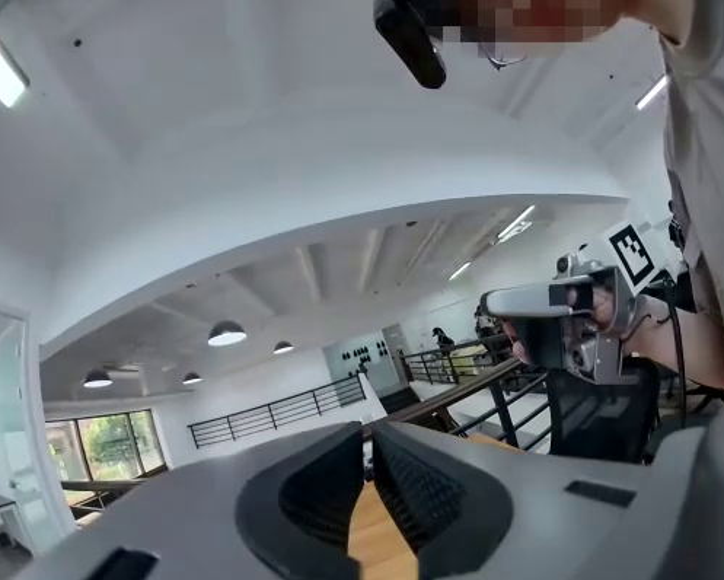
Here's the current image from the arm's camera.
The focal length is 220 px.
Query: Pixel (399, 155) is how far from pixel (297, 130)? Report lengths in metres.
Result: 0.811 metres
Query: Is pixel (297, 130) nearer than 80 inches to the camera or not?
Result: yep
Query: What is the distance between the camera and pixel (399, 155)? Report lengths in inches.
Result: 59.2 inches
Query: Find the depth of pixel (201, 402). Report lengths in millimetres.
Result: 4809 millimetres
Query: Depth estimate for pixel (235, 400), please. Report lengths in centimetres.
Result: 509.7 centimetres
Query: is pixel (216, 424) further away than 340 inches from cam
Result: nope
